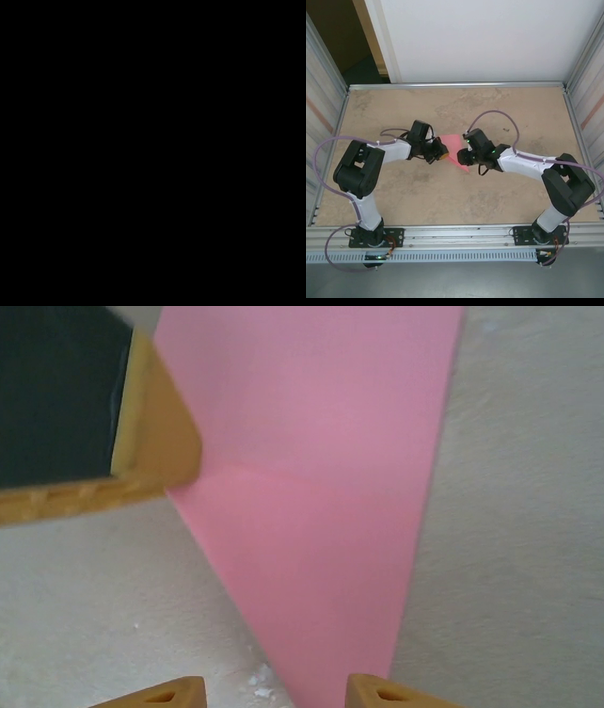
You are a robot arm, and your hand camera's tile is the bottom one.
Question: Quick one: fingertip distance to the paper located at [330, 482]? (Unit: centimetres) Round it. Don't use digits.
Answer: Eight centimetres.

